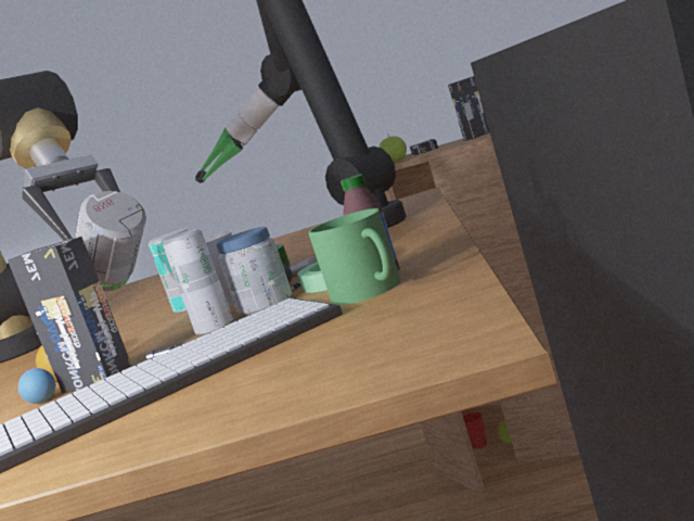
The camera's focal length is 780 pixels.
From this vantage point, how far off is the surface at (367, 210)? 99.3 centimetres
What distance is the mug at pixel (355, 256) from the camera at? 92.9 centimetres
Report the depth value at the surface at (133, 252). 100.6 centimetres
How far back from the lens is the box at pixel (71, 314)? 91.5 centimetres
hey which is further back, the surface at (502, 275) or the jar at pixel (253, 270) The surface at (502, 275)
I'm wondering how far the box at pixel (71, 314) is from the jar at pixel (253, 270). 23.7 centimetres
